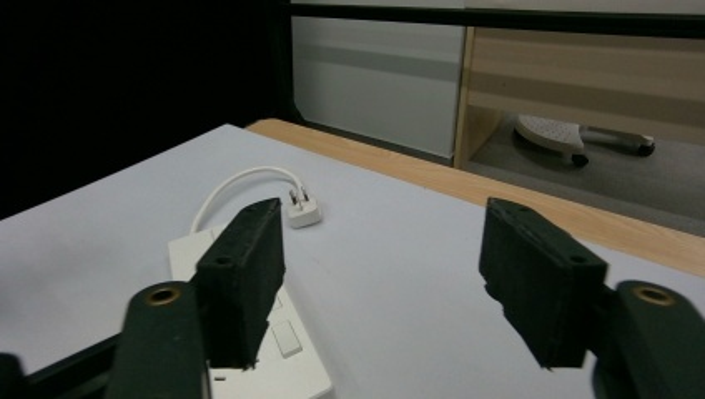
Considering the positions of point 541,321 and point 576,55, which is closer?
point 541,321

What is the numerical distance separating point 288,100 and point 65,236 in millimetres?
1234

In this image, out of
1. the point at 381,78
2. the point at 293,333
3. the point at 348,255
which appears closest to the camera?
the point at 293,333

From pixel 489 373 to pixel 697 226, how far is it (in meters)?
1.487

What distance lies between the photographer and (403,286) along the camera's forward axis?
1.065 feet

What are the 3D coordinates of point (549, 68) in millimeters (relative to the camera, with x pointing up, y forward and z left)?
(455, 1254, -690)

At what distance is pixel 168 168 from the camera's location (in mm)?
538

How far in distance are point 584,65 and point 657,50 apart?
0.185 m

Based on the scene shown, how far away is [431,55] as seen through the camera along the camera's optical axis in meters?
1.416

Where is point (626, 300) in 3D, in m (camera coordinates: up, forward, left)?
(-0.018, 0.063, -0.048)

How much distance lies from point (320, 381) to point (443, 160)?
4.840ft

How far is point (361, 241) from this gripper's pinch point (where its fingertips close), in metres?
0.269

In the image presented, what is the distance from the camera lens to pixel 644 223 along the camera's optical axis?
1.323 ft

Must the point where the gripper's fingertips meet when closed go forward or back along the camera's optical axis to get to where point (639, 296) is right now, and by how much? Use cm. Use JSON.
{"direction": "back", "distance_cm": 4.9}

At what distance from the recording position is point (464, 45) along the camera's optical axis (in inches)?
52.91

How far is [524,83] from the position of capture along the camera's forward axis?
1.320 metres

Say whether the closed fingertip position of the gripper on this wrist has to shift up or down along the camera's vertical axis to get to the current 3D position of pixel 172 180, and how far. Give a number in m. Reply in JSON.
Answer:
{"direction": "up", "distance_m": 0.033}

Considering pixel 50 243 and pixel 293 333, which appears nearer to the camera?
pixel 293 333

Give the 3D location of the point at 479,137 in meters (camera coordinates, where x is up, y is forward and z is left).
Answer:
(0.300, 1.745, -0.617)

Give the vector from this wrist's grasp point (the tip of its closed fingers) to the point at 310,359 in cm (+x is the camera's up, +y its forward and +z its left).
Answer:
(-10.3, 13.3, 3.7)

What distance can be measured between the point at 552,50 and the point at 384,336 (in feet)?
4.268

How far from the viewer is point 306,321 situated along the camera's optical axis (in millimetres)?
301

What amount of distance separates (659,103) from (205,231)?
4.609 ft

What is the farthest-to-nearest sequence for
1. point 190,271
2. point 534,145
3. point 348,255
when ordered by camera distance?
1. point 534,145
2. point 348,255
3. point 190,271

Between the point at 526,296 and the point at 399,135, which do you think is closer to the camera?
the point at 526,296

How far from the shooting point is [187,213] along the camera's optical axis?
1.440 ft

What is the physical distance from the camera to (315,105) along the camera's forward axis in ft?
6.035
